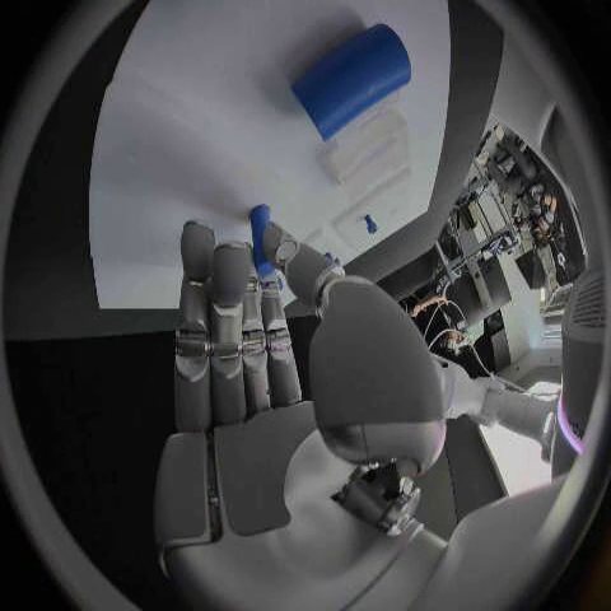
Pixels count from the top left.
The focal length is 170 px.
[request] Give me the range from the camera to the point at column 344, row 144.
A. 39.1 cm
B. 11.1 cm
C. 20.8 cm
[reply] B
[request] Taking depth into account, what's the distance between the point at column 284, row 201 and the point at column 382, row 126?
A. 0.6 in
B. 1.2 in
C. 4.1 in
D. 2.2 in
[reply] C
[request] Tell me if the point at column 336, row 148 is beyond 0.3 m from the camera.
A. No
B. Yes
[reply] A
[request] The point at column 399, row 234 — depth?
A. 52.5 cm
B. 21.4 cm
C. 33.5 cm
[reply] C
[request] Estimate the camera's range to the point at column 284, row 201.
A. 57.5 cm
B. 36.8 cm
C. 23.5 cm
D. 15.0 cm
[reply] D
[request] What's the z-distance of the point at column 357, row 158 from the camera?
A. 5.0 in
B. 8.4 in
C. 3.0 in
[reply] A
